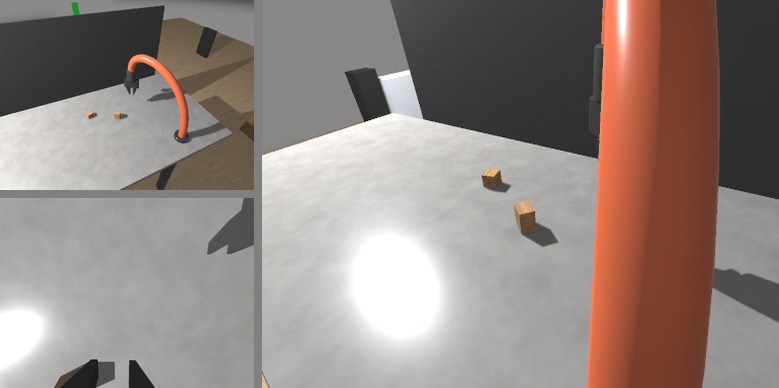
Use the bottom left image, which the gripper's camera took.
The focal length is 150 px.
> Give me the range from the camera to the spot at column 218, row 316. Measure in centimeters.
21.5
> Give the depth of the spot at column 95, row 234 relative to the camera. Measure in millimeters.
188
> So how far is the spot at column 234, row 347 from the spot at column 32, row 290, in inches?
12.1
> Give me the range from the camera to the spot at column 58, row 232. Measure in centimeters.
18.7
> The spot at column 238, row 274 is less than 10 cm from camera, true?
no
